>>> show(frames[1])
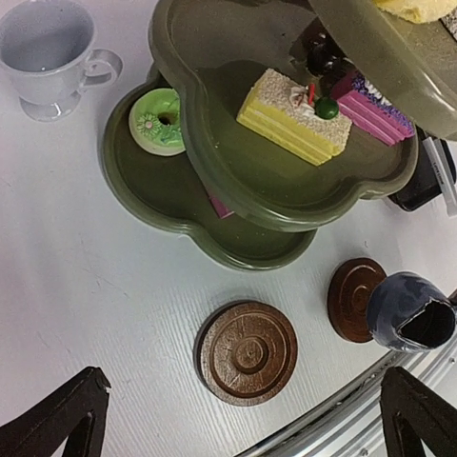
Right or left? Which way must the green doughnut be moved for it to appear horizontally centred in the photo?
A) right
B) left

A

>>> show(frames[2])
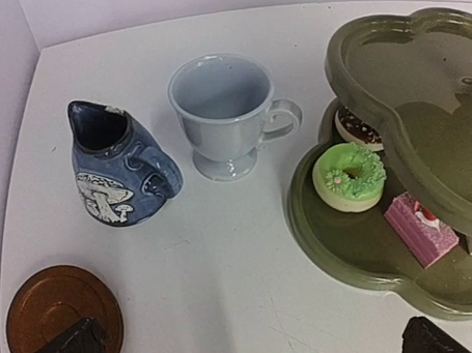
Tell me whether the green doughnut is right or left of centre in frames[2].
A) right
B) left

A

